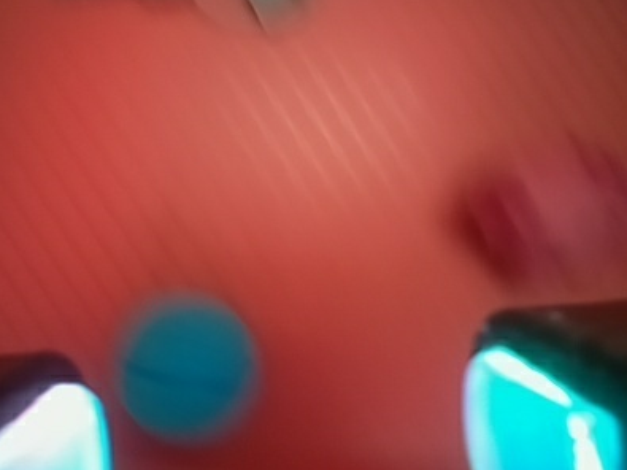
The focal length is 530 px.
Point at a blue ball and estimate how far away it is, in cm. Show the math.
Position in the image: (184, 367)
Edge pixels: (188, 300), (188, 440)
Size in pixels = 440 − 300 = 140 px
Physical size ≈ 4.6 cm
Distance from the camera = focal length × physical size / size in pixels = 530 × 4.6 / 140 = 17.4 cm
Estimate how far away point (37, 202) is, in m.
0.171
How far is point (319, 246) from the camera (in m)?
0.178
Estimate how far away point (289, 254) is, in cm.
17.7
